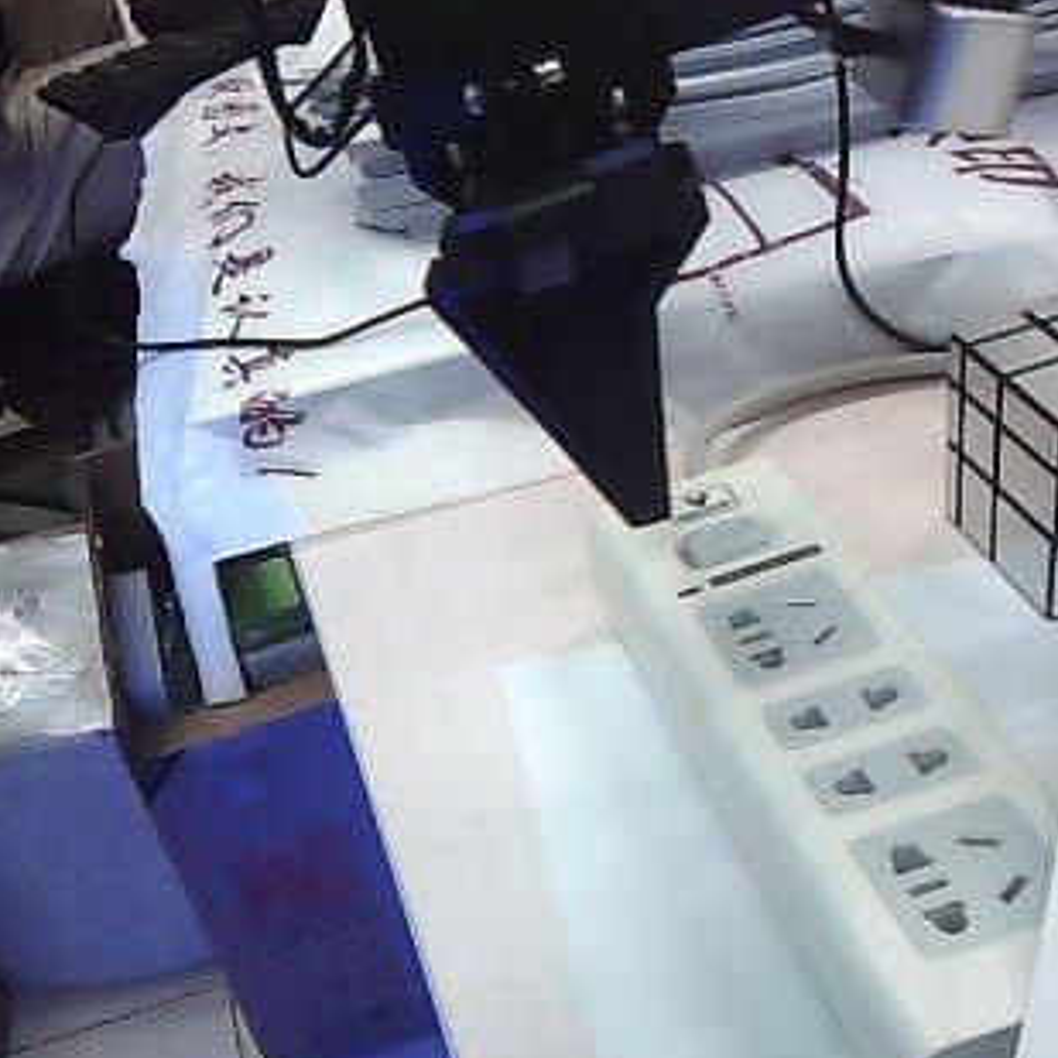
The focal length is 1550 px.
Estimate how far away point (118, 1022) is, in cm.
137.1
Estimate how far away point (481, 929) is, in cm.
36.1
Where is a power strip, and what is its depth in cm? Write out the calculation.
Position in the image: (891, 823)
Edges: (741, 846), (976, 712)
Apparent size = sqrt((976 - 741)^2 + (846 - 712)^2) = 271 px
Real size ≈ 5.8 cm
Depth = focal length * real size / apparent size = 1550 * 5.8 / 271 = 33.2 cm
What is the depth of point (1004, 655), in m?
0.40
